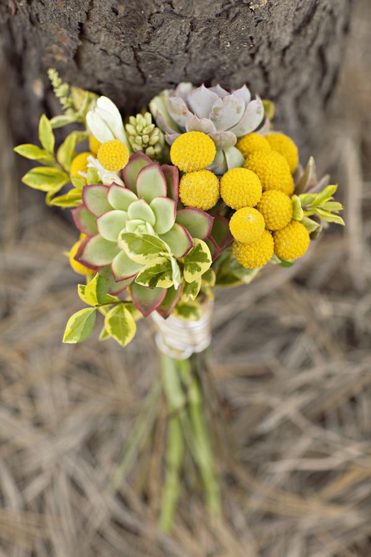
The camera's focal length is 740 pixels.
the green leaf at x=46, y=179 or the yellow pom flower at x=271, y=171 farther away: green leaf
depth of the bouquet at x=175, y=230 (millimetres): 442
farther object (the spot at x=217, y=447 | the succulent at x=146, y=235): spot at x=217, y=447
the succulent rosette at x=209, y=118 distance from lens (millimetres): 463
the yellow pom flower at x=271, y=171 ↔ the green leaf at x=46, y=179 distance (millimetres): 167
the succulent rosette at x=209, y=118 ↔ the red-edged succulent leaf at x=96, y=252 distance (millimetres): 109
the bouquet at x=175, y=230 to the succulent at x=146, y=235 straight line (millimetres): 21
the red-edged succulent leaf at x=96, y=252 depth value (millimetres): 458
